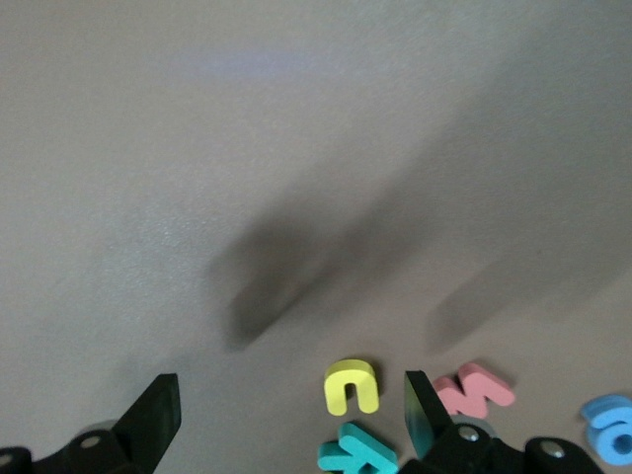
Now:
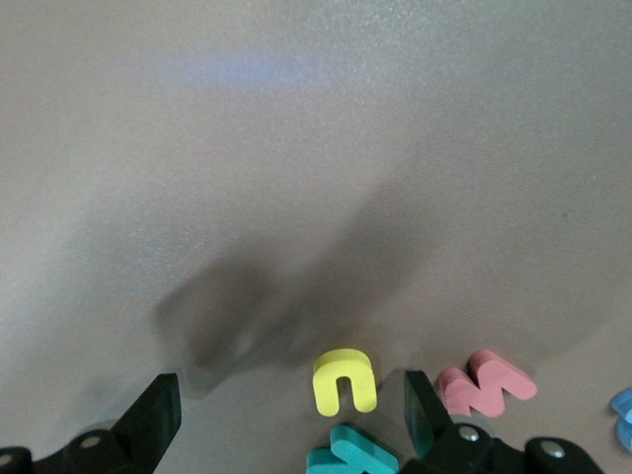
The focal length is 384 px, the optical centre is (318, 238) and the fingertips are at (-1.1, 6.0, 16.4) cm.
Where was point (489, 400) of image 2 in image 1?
[473, 406]
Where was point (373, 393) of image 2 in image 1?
[376, 397]
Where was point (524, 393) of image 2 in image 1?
[504, 401]
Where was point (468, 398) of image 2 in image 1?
[456, 403]
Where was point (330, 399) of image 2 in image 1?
[338, 401]
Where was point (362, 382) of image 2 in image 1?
[366, 388]
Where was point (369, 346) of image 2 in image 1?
[373, 357]
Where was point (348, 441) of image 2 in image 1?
[353, 437]
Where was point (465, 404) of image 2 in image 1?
[453, 409]
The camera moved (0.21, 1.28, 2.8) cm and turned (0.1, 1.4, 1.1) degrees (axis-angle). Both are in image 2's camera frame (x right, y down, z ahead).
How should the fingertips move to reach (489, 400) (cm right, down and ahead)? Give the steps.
Match in image 1: (473, 406)
Lens distortion: small
With the camera's turn undone = (473, 406) rotated by (-0.1, -1.4, -1.1) degrees = (465, 402)
Parallax in x = 465 - 489 = -24 px
Pixels from centre = 465 - 318 = 147 px
Depth = (focal length * move right - pixels from centre * move ahead) / parallax = (384 * 0.21 - 147 * 2.8) / (-24) = (80.64 - 411.6) / (-24) = -330.96 / (-24) = 13.8 cm
Right of the camera = (x - centre x) * depth / focal length = (489 - 318) * 13.8 / 384 = 6.1 cm
Down from the camera = (y - centre y) * depth / focal length = (400 - 238) * 13.8 / 384 = 5.8 cm
Offset = (right, down, depth) - fingertips = (6.1, 5.8, 13.8) - (-1.1, 6.0, 16.4) = (7.2, -0.2, -2.6) cm
Between the fingers? no
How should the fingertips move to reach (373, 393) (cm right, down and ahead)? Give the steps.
Match in image 1: (376, 397)
Lens distortion: small
With the camera's turn undone = (376, 397) rotated by (-0.1, -1.4, -1.1) degrees = (370, 396)
Parallax in x = 370 - 373 = -3 px, too small to triangulate
Depth by eye ≈ 14.5 cm
Right of the camera = (x - centre x) * depth / focal length = (373 - 318) * 14.5 / 384 = 2.1 cm
Down from the camera = (y - centre y) * depth / focal length = (393 - 238) * 14.5 / 384 = 5.9 cm
Offset = (right, down, depth) - fingertips = (2.1, 5.9, 14.5) - (-1.1, 6.0, 16.4) = (3.2, -0.1, -1.9) cm
Between the fingers? maybe
